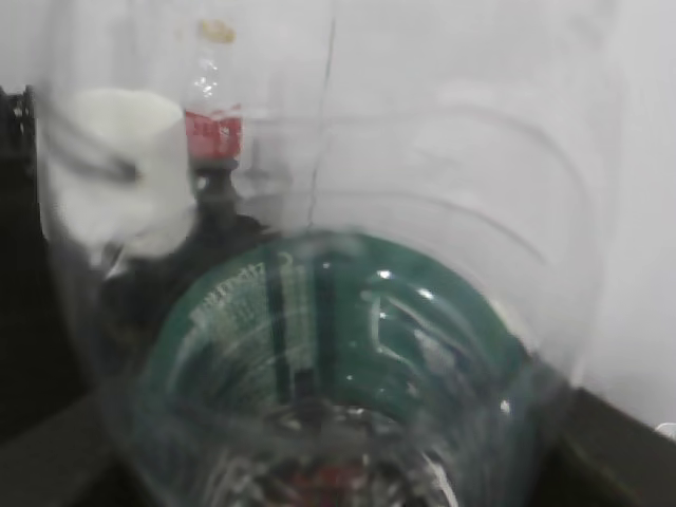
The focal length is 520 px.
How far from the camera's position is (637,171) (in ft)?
1.060

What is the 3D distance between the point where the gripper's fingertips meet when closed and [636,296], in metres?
0.303

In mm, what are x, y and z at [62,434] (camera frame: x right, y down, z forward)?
(-37, 27, 70)

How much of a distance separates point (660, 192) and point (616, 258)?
5.2 centimetres

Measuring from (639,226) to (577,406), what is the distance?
11.83 inches

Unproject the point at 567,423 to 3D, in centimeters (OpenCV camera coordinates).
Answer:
(3.2, 2.6, 7.3)

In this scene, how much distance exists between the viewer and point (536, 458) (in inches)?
2.78

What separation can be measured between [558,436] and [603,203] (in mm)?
309

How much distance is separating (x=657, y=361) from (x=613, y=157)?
0.144 metres

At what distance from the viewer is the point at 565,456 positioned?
6.3cm

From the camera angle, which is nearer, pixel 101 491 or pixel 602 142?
pixel 101 491

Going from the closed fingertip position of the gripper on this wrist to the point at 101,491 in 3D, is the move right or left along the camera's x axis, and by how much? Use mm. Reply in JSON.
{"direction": "left", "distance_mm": 26}

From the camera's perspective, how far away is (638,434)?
6.9cm

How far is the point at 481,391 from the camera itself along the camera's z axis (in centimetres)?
9.5

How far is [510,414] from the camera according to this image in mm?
82

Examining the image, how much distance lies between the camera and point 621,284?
13.88 inches

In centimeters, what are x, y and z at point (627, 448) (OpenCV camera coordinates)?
(3.6, 2.7, 6.5)

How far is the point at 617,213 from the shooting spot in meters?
0.338

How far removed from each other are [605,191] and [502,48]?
0.373 ft

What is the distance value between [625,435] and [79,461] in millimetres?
69

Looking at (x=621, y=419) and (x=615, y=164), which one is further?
(x=615, y=164)

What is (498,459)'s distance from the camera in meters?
0.087

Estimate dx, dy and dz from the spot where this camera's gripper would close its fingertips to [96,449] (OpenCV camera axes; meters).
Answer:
(-0.030, 0.002, -0.055)

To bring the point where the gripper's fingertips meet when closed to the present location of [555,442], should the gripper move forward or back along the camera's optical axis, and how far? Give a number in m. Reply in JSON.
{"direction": "back", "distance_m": 0.053}

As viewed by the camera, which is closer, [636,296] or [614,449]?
[614,449]
